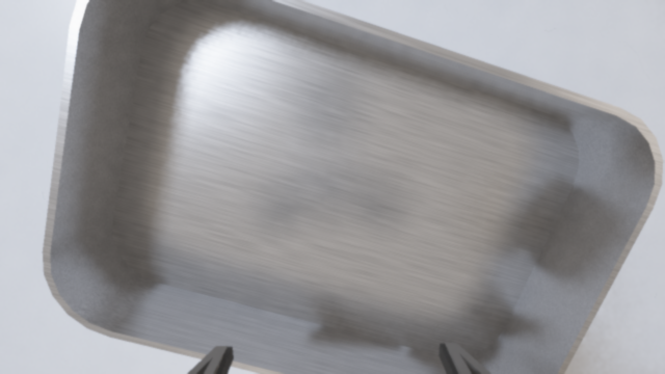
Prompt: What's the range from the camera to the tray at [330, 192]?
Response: 187 mm

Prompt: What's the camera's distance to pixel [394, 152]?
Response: 183 mm

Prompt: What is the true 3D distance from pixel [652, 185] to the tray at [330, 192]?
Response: 142 mm

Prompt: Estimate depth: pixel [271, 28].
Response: 168 mm

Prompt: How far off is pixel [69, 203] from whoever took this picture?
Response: 149 mm

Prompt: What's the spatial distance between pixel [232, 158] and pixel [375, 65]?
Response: 88 mm

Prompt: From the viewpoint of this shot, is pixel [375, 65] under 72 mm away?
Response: no

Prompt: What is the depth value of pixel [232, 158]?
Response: 182 mm

